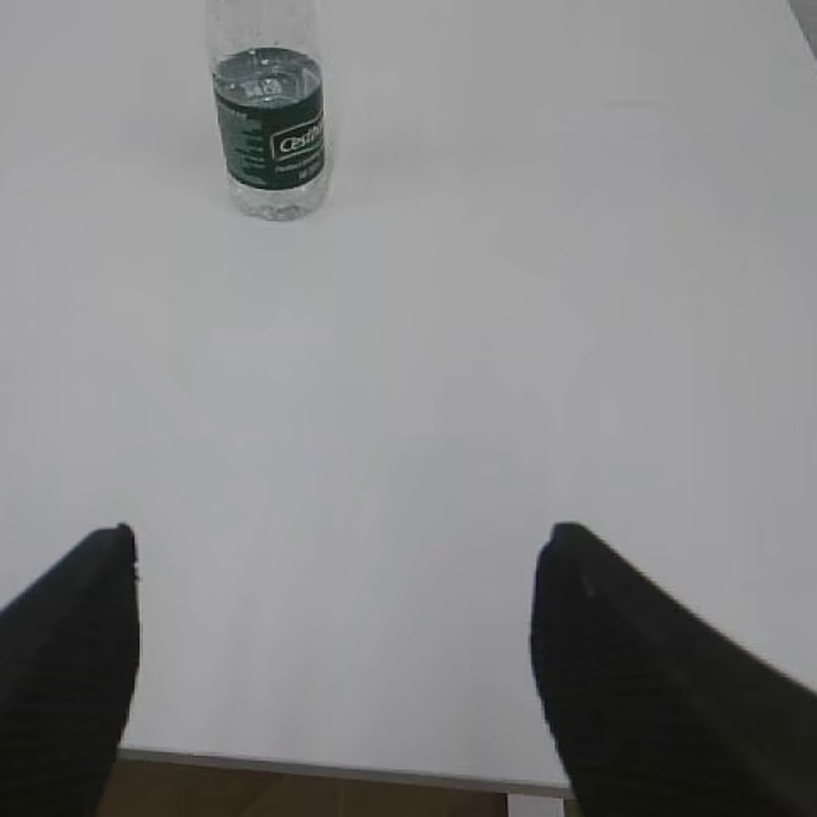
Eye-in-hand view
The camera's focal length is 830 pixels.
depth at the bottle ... 44.6 centimeters
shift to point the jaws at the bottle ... 2.5 centimeters to the left; 1.0 centimeters up
